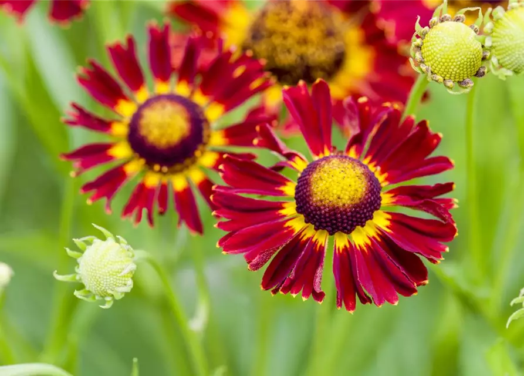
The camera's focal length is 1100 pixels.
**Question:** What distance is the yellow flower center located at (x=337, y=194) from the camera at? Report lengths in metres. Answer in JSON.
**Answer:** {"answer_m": 0.250}

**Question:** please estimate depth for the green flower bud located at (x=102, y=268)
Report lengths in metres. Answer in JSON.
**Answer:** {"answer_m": 0.239}

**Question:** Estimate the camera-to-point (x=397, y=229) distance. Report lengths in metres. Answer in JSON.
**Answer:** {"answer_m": 0.254}

